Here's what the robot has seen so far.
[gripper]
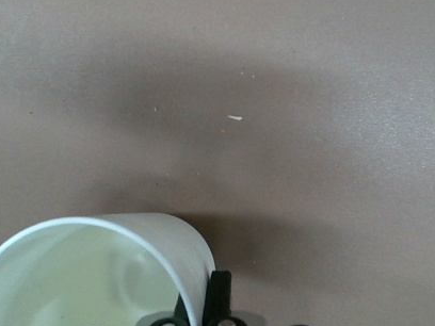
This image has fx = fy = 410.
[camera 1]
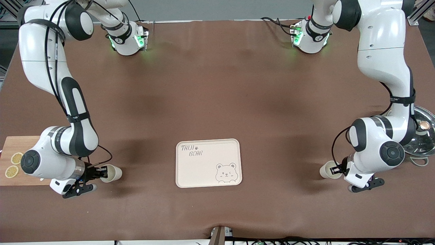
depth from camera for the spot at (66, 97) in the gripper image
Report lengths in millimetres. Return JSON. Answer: {"value_mm": 205}
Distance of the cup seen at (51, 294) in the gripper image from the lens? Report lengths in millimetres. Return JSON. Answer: {"value_mm": 168}
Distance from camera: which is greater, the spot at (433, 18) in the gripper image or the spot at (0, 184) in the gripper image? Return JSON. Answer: {"value": "spot at (0, 184) in the gripper image"}
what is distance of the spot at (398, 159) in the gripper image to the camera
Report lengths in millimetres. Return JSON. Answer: {"value_mm": 182}
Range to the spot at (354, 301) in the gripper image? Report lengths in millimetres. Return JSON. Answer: {"value_mm": 193}
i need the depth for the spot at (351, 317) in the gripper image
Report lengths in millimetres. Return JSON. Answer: {"value_mm": 194}
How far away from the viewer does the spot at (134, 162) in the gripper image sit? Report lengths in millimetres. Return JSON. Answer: {"value_mm": 203}
